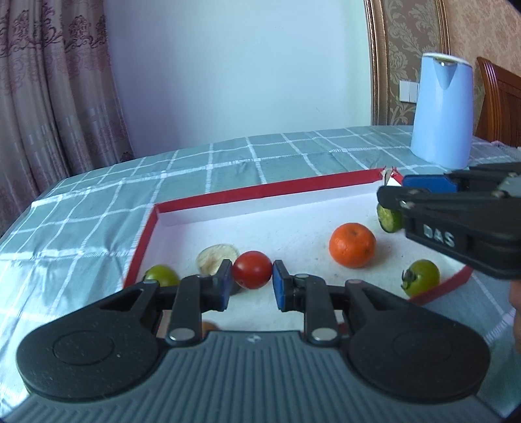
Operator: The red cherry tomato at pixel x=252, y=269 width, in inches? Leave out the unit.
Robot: 0.9
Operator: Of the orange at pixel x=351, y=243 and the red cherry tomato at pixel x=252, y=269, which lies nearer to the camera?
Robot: red cherry tomato
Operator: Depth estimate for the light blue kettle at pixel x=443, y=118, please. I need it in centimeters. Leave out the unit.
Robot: 34.9
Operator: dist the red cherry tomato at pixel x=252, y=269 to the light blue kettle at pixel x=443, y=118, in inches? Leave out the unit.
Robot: 19.0
